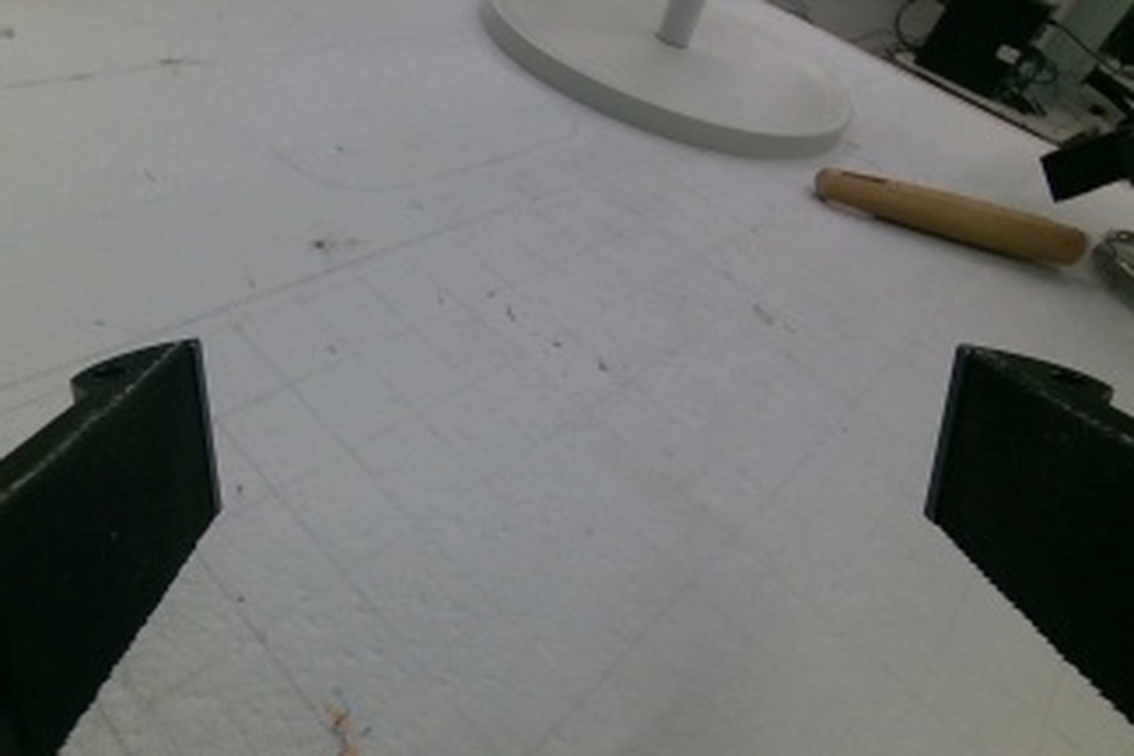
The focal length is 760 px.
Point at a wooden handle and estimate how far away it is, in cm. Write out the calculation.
Position in the image: (967, 222)
Endpoints: (815, 183), (1083, 250)
Size in pixels = √((1083 - 815)² + (250 - 183)²) = 276 px
Physical size ≈ 12.8 cm
Depth = focal length × physical size / size in pixels = 760 × 12.8 / 276 = 35.2 cm
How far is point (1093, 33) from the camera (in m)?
2.482
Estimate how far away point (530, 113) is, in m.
0.342
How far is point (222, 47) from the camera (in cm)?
31.4
